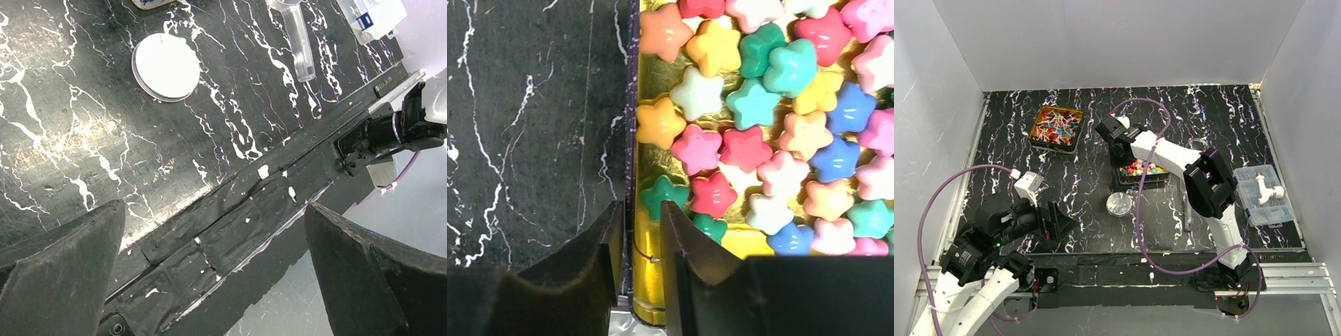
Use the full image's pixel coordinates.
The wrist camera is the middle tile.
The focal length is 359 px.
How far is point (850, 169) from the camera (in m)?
0.169
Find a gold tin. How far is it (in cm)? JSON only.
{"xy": [646, 233], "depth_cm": 16.5}
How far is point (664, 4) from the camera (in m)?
0.146
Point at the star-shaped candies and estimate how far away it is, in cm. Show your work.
Pixel: (791, 85)
Edges: (784, 96), (799, 39)
Size in pixels = √((799 − 784)² + (96 − 39)²) = 59 px
Real size ≈ 2.3 cm
Distance = focal length × real size / size in pixels = 359 × 2.3 / 59 = 14.0 cm
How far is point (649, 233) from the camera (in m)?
0.167
